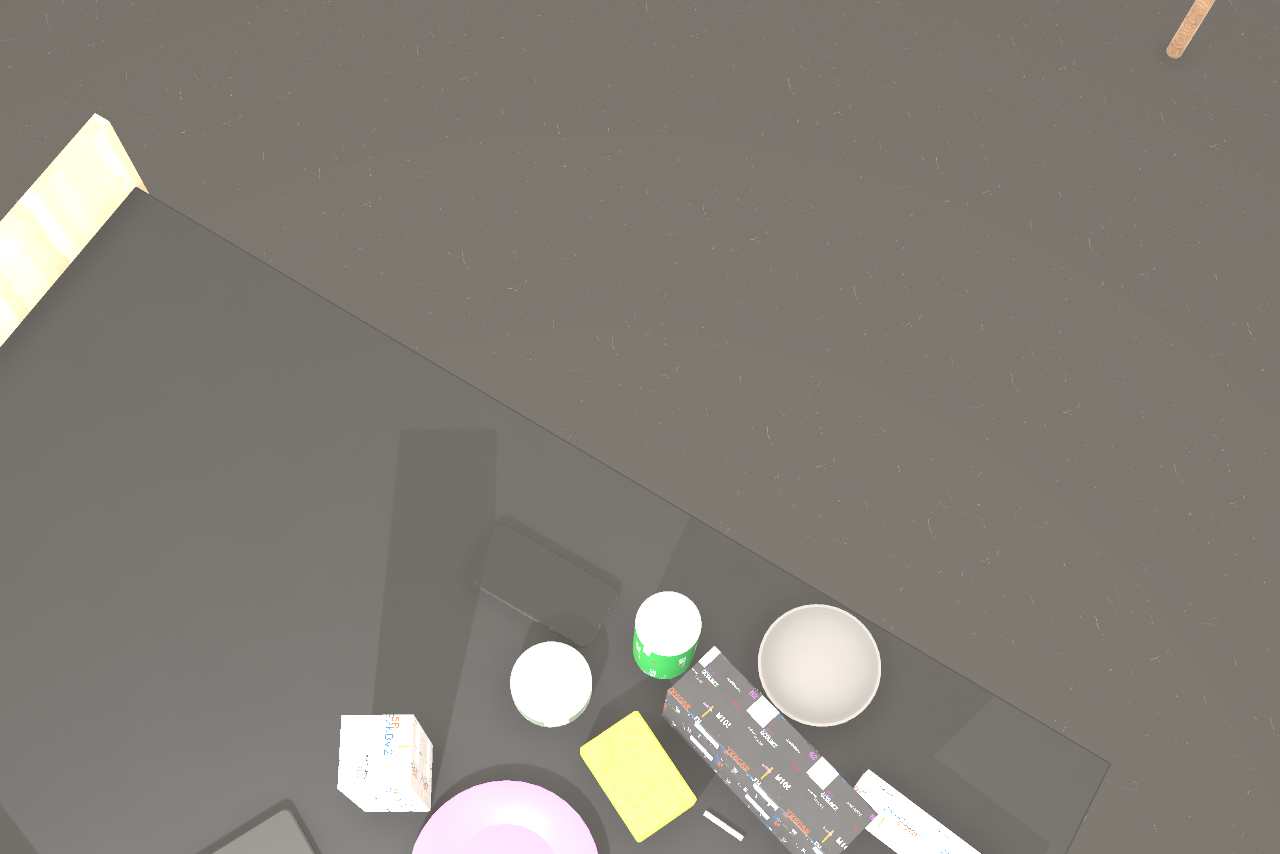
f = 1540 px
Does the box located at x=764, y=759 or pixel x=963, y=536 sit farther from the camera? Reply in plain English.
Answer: Pixel x=963, y=536 is further.
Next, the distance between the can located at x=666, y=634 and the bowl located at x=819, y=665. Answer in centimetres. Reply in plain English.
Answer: Approximately 21 centimetres.
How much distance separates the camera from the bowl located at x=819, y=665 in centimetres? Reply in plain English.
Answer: I'd say 163 centimetres.
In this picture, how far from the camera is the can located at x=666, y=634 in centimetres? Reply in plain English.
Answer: Somewhere near 152 centimetres.
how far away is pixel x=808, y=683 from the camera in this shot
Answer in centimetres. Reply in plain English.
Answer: Pixel x=808, y=683 sits about 163 centimetres away.
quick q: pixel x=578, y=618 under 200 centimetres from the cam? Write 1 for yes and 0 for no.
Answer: 1
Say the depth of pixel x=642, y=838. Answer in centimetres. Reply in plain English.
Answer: About 154 centimetres from the camera.
